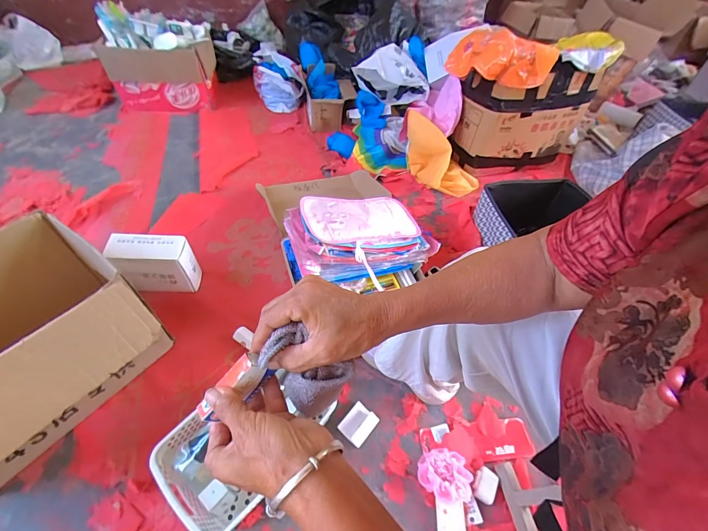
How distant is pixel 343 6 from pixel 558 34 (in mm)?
1103

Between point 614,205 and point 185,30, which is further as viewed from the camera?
point 185,30

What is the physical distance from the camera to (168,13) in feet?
5.507

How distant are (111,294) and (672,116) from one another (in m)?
2.061

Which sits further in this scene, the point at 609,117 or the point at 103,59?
the point at 609,117

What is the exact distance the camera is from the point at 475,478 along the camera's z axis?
624 millimetres

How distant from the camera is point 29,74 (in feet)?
4.883

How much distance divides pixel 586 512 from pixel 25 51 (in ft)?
8.031

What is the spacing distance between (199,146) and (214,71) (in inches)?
23.20

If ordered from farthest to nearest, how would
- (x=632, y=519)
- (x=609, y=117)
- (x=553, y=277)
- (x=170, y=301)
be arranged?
(x=609, y=117) > (x=170, y=301) > (x=553, y=277) > (x=632, y=519)

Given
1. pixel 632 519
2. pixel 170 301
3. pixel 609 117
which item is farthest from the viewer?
pixel 609 117

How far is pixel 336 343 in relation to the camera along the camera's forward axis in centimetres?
26.0

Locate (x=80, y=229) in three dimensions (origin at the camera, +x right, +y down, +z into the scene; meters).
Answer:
(-0.837, -0.109, 1.009)

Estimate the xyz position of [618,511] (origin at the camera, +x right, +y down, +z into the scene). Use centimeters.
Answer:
(14.7, 13.6, 18.3)

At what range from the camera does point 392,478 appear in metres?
0.639

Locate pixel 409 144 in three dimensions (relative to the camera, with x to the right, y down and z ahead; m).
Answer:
(0.205, -0.443, 1.211)

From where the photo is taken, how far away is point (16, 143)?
1.195 m

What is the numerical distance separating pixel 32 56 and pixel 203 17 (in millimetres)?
825

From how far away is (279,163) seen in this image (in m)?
1.238

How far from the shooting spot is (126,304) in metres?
0.572

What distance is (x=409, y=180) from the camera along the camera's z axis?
4.041ft

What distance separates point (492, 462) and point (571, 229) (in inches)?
22.74
